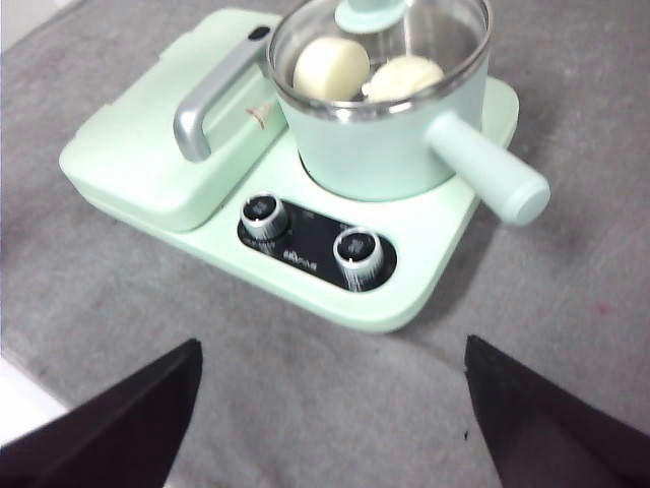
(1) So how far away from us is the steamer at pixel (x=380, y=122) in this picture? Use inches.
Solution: 11 in.
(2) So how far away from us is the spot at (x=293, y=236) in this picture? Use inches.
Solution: 14 in.
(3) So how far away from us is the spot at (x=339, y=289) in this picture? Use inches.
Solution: 12 in.
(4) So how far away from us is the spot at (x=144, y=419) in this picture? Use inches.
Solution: 4 in.
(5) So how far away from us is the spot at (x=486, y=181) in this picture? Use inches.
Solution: 10 in.
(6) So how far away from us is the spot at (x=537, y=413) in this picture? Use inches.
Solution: 3 in.
